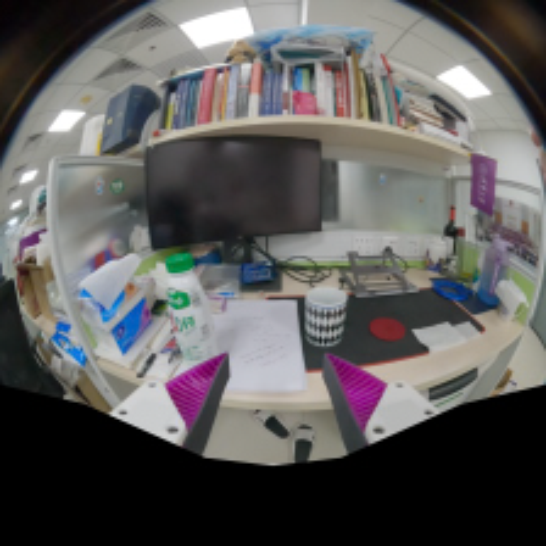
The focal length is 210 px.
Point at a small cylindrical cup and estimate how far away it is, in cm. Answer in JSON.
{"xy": [325, 313], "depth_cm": 36.5}
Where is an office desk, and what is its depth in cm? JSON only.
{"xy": [391, 366], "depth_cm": 31.0}
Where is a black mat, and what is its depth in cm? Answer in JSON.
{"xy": [403, 320], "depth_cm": 44.1}
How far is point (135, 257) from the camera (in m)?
0.36
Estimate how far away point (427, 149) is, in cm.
48.5
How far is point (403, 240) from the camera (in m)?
0.74
